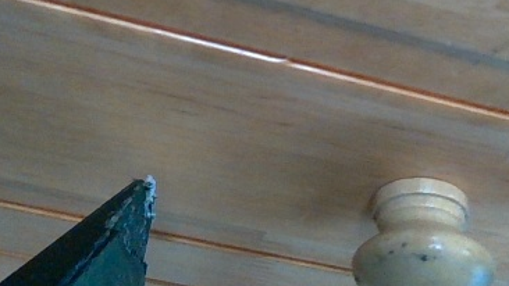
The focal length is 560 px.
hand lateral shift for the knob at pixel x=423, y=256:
0.009 metres to the right
